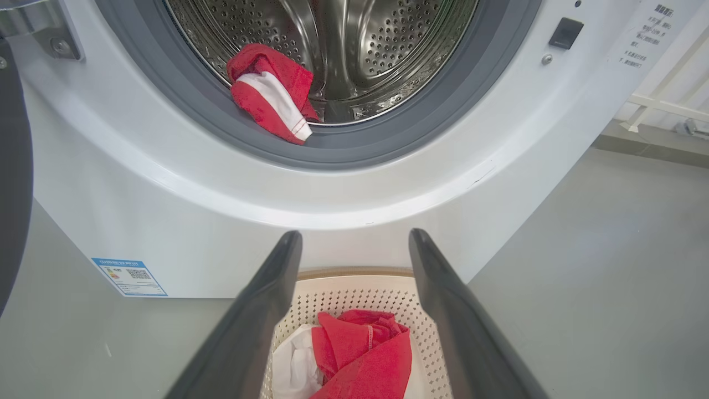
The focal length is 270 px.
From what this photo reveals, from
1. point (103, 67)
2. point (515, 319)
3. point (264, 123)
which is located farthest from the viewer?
point (515, 319)

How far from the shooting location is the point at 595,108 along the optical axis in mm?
243

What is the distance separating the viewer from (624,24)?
19.3 cm

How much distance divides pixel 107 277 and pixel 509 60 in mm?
557

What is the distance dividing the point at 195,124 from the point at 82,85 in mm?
87

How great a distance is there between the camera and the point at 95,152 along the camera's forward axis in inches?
9.06

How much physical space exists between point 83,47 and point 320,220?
10.02 inches

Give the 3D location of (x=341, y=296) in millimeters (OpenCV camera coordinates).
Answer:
(-21, 131, 421)

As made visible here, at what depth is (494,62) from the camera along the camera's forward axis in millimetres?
222

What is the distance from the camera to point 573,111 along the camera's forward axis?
0.24m

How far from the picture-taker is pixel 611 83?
0.23 m

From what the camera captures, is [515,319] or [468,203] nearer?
[468,203]

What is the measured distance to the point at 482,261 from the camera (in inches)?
16.82

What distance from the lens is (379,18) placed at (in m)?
0.45

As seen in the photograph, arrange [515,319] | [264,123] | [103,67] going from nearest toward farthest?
1. [103,67]
2. [264,123]
3. [515,319]

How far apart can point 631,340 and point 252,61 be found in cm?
85.8

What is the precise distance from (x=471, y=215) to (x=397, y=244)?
0.337ft

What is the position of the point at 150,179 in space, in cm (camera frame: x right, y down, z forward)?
(-20.0, -3.3, 25.7)

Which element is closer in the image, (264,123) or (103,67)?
(103,67)

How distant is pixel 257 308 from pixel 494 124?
28.0 cm

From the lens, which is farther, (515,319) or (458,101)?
(515,319)

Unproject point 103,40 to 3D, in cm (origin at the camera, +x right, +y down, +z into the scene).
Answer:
(-18.6, -12.8, 18.6)

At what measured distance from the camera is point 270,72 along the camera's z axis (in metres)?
0.27
